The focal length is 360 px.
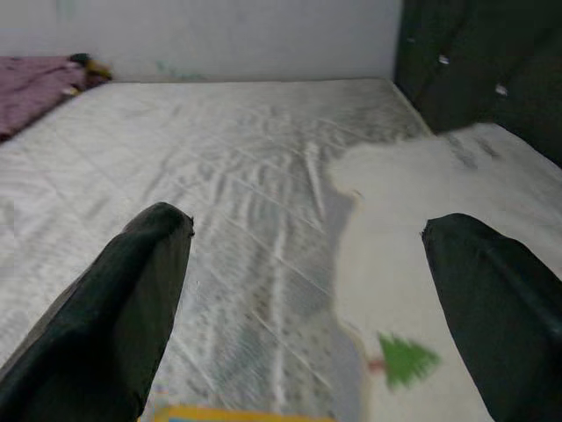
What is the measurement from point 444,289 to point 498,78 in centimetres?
66.7

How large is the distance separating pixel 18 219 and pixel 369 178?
24.77 inches

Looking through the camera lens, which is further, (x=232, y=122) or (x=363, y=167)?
(x=232, y=122)

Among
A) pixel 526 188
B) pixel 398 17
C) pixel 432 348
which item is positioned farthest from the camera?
pixel 398 17

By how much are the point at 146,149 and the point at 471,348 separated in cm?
89.3

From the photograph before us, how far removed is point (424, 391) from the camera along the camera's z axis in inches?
9.99

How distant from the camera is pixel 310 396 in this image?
38.3 cm

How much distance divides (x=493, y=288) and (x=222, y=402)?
0.38m

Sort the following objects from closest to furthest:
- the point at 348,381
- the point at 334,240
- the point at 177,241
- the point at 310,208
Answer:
the point at 177,241, the point at 348,381, the point at 334,240, the point at 310,208

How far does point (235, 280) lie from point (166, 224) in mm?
448

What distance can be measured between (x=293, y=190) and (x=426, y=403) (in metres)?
0.50

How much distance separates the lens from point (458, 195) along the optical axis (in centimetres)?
37.7

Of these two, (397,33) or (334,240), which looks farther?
(397,33)

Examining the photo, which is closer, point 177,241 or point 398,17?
point 177,241

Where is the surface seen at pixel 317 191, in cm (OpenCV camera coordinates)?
(7.2, -3.1, 70.9)

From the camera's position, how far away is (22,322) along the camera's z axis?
0.47 metres

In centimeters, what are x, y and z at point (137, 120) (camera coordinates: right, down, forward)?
(-41.5, -24.9, 103.3)

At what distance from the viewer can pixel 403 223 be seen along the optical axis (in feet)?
1.22

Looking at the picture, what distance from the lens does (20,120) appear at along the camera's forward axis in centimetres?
101.4

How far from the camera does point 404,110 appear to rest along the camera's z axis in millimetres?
1016

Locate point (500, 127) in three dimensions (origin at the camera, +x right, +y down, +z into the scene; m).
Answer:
(0.348, -0.127, 0.566)

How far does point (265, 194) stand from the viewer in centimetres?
70.3

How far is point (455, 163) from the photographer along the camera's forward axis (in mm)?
435
